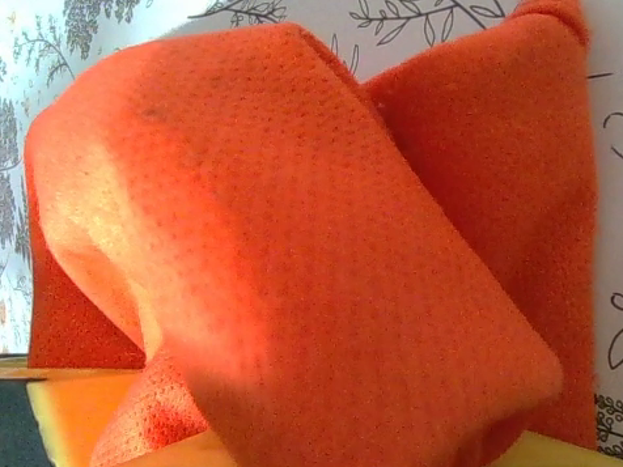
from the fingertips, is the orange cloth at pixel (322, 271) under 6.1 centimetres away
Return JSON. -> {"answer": true}
